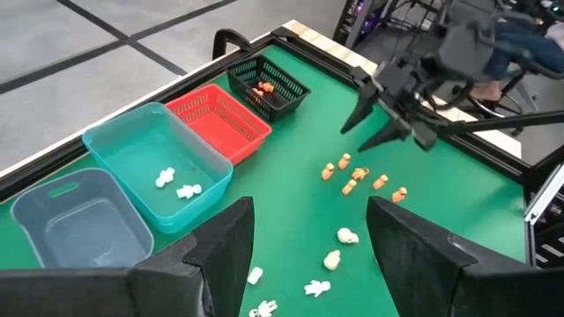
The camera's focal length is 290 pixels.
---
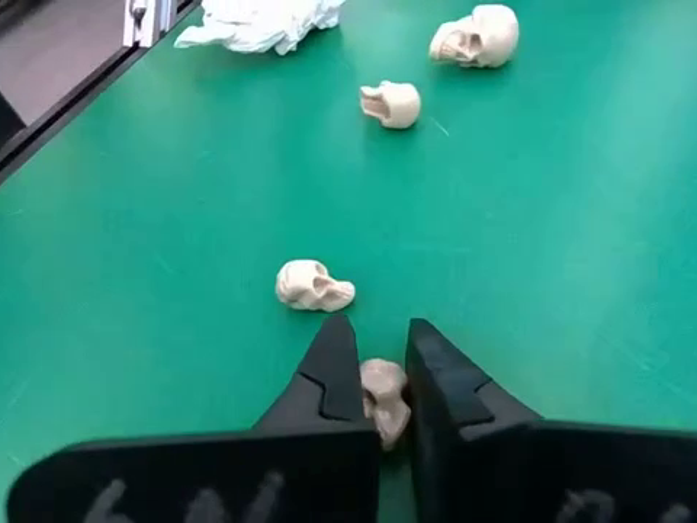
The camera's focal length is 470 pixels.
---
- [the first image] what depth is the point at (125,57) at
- roughly 192.0 cm
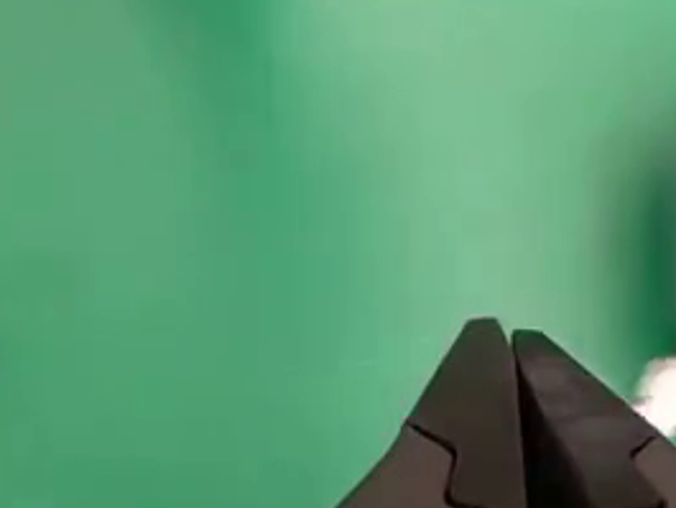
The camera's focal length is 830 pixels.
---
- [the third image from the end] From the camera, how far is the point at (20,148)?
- roughly 132.0 cm
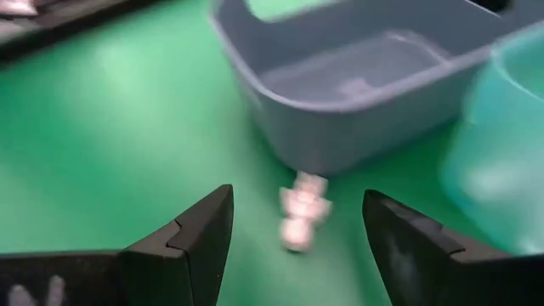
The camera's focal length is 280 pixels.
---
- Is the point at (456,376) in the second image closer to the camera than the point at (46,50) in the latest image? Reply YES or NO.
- YES
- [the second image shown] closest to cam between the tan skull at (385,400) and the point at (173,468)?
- the point at (173,468)
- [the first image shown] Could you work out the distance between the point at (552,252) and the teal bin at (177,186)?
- roughly 76.3 cm
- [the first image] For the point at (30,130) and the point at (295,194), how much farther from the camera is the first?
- roughly 89.7 cm
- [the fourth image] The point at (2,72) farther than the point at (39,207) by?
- roughly 7.3 cm
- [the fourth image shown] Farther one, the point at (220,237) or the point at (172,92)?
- the point at (172,92)
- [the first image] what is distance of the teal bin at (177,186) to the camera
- roughly 44.3 cm
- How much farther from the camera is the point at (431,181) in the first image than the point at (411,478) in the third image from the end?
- 50.9 cm
